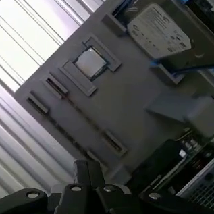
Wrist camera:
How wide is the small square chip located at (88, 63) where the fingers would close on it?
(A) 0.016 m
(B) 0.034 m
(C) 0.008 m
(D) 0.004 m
B

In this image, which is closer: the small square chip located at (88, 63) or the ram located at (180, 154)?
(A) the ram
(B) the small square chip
A

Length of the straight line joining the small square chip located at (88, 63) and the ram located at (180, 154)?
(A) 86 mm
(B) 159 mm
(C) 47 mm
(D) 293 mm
B

